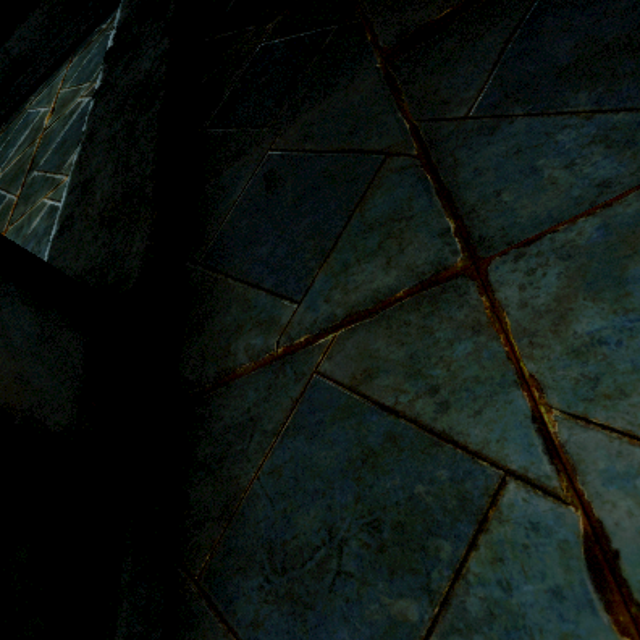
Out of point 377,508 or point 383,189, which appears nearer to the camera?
point 377,508

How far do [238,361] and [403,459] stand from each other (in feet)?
1.84

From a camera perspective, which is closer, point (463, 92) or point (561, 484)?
point (561, 484)

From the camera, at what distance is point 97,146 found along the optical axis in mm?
2801

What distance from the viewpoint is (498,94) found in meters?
1.44

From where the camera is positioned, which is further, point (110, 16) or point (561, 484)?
point (110, 16)

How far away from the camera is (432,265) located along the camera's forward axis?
122 centimetres

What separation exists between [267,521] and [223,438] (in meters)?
0.27

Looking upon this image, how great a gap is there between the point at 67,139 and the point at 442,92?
348 cm

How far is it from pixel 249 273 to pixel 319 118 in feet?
2.05

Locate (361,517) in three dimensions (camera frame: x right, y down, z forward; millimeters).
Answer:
(76, 390, 1050)

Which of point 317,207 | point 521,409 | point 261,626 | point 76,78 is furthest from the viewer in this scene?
point 76,78

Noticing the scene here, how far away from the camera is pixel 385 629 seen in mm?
931

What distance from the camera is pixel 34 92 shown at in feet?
19.2

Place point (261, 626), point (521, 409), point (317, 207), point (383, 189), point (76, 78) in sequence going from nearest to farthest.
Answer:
point (521, 409)
point (261, 626)
point (383, 189)
point (317, 207)
point (76, 78)

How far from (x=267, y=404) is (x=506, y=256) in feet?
2.17

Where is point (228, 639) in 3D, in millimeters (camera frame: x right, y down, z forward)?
(-194, 662, 1077)

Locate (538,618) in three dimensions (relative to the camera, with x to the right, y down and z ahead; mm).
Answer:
(322, 445, 829)

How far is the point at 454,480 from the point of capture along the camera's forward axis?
989 mm

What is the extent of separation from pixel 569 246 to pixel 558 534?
0.54m

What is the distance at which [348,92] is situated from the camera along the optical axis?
1757mm

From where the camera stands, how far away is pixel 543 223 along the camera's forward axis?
3.85 ft

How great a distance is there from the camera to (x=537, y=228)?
118 centimetres
